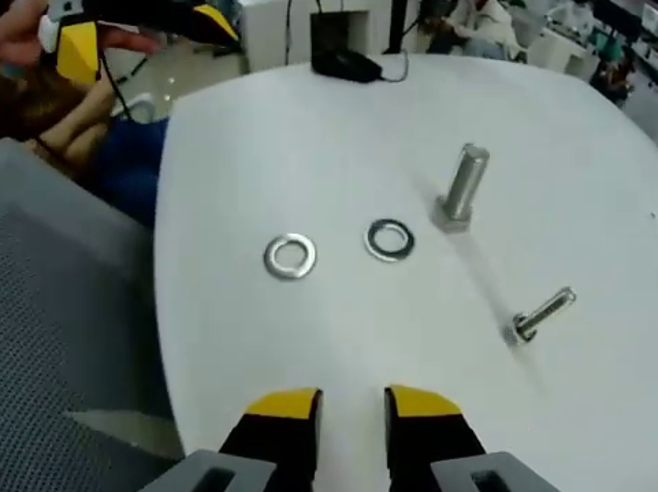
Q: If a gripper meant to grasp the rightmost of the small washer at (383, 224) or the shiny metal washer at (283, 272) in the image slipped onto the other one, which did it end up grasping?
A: The shiny metal washer.
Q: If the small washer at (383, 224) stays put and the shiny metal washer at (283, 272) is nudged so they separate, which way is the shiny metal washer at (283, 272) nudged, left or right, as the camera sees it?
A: Left.
